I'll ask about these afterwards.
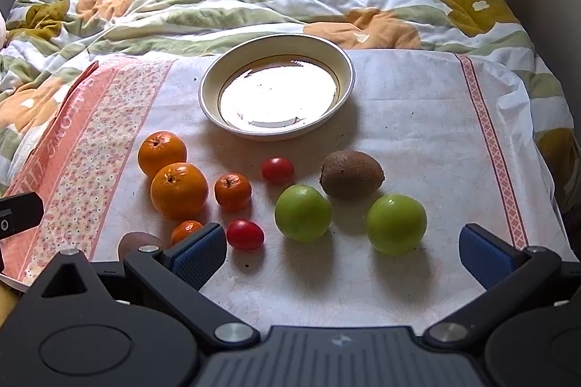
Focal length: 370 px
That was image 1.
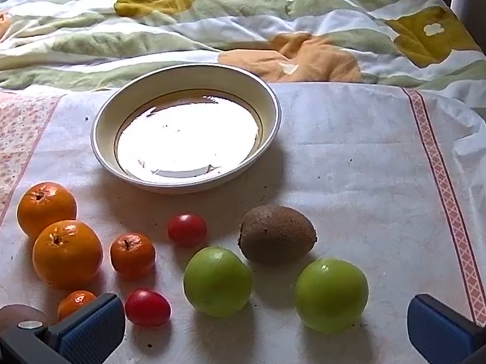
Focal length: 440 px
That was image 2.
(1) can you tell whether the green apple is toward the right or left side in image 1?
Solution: right
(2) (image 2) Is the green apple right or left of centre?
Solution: right
